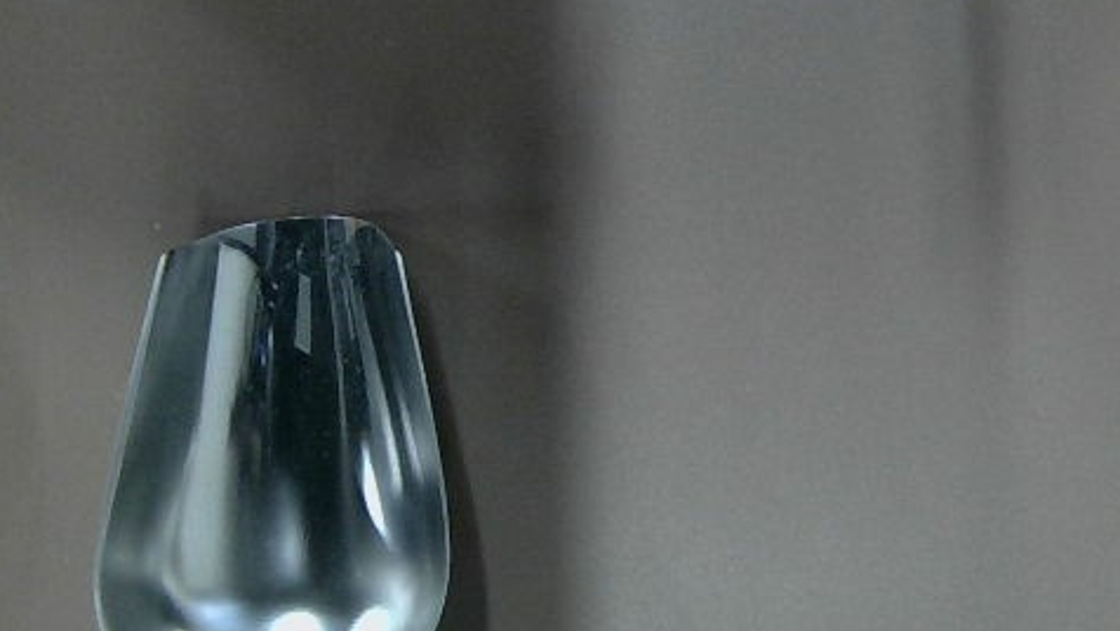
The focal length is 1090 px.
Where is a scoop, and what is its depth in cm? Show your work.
Position in the image: (267, 509)
Opposite edges: (97, 575), (445, 575)
Size in the image = 445 - 97 = 348 px
Physical size ≈ 9.5 cm
Depth = focal length * physical size / size in the image = 1090 * 9.5 / 348 = 29.8 cm
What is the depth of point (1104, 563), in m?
0.327
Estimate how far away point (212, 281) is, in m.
0.311
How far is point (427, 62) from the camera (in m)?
0.323
